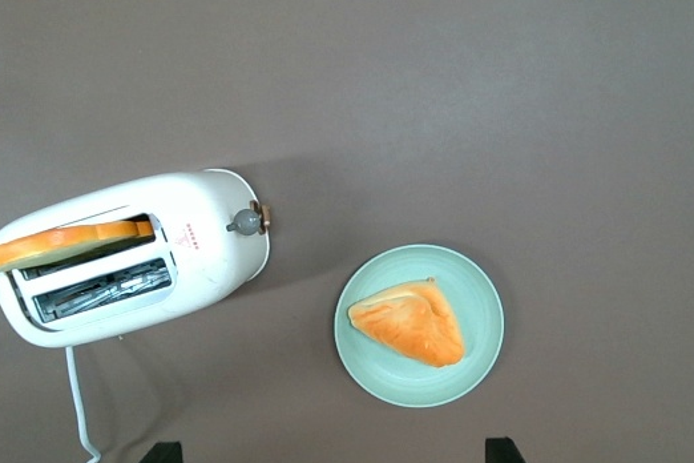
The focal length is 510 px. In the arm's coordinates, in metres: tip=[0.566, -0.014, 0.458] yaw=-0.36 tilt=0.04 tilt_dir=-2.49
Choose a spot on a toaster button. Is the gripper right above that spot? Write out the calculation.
Toaster button: pixel (246, 221)
Going straight down, the gripper lands at: (373, 240)
Offset right in the picture ~ -0.111 m
Offset up in the picture ~ 0.038 m
Picture right, in the arm's axes = (cos(yaw), sin(yaw)) = (cos(-0.36), sin(-0.36)) = (0.936, -0.352)
Picture up, in the arm's axes = (-sin(yaw), cos(yaw)) = (0.352, 0.936)
Move = offset right * picture right + offset up * picture up = -0.111 * (0.936, -0.352) + 0.038 * (0.352, 0.936) = (-0.091, 0.075) m
Goal = tip + move = (0.566, -0.014) + (-0.091, 0.075) = (0.475, 0.061) m
Distance to move = sqrt((-0.091)**2 + 0.075**2) = 0.118 m
Lined up (within 0.02 m)? 0.118 >= 0.02, so no
